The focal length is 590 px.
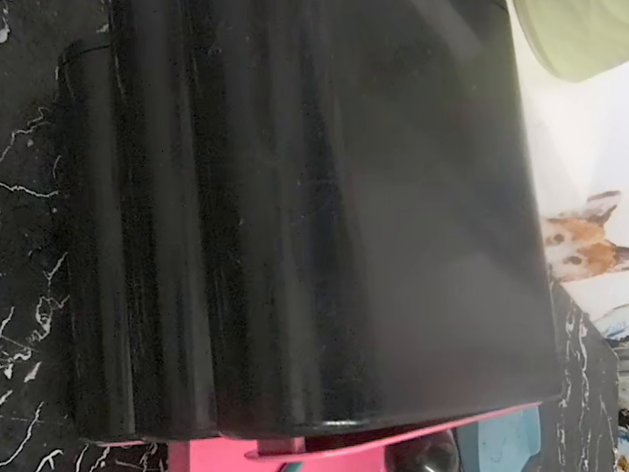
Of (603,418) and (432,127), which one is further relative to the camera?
(603,418)

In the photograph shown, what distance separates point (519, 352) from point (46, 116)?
0.272 metres

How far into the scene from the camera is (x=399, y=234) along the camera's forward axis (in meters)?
0.223

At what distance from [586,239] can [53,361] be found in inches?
26.55

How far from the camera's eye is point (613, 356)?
2.880ft

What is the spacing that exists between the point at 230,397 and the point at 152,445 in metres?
0.149

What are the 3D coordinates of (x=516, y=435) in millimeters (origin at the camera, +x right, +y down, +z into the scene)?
(205, 197, 620)

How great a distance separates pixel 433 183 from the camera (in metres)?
0.246

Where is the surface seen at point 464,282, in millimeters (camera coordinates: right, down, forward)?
(58, 19, 246)

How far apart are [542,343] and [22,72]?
0.987ft

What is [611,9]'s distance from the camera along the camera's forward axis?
0.375 metres

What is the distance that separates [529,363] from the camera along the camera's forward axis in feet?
0.889

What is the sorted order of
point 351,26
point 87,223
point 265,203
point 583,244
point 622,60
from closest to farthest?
point 265,203
point 351,26
point 87,223
point 622,60
point 583,244

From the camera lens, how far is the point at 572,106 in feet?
1.470

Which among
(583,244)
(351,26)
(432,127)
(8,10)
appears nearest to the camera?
(351,26)

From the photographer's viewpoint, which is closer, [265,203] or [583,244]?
[265,203]

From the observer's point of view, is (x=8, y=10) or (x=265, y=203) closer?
(x=265, y=203)

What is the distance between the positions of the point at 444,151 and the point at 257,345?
114mm

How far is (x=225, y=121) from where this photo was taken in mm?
217

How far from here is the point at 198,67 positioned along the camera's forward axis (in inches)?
9.18

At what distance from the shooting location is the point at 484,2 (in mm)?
312

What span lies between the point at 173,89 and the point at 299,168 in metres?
0.081

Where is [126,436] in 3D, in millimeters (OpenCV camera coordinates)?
(-83, 83, 241)
